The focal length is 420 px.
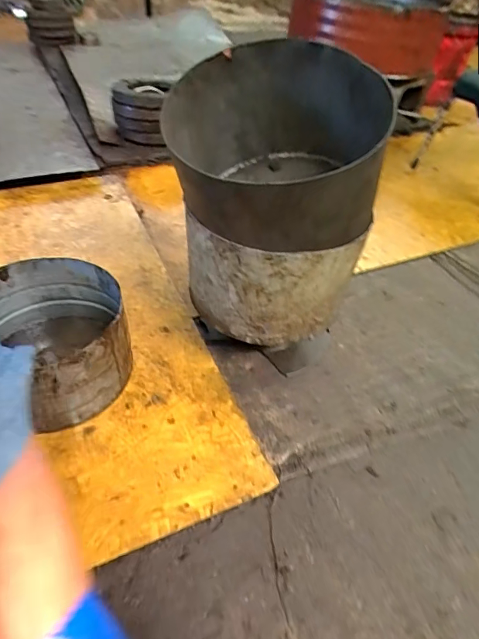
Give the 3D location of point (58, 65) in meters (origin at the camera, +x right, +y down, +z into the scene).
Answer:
(-0.937, -1.314, 2.172)

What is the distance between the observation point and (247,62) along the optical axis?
597 millimetres

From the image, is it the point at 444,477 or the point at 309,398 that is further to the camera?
the point at 309,398

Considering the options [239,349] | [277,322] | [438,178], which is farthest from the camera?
[438,178]

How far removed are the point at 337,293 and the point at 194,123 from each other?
34.3 centimetres

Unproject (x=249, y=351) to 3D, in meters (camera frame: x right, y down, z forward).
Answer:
(0.020, 0.062, 0.810)

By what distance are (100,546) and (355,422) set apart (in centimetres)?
42.4

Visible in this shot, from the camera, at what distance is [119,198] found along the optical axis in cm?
117.5

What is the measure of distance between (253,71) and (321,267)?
0.308 meters

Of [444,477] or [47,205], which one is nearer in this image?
[444,477]

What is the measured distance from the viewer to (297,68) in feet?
2.043

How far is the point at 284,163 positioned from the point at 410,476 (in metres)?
0.542

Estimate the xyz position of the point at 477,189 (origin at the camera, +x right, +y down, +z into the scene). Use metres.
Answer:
(0.808, -0.443, 1.422)

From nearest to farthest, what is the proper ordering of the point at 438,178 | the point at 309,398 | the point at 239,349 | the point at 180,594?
1. the point at 180,594
2. the point at 309,398
3. the point at 239,349
4. the point at 438,178

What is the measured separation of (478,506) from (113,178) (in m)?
1.171

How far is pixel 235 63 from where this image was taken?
588 mm

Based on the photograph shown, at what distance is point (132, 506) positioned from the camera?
0.580 metres

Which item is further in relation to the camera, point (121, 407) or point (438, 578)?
point (121, 407)

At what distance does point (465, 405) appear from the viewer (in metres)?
0.745

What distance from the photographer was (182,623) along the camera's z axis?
492 mm

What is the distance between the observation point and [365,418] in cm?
70.9

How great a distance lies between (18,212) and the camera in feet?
3.657

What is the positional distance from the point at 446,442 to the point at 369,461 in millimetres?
140
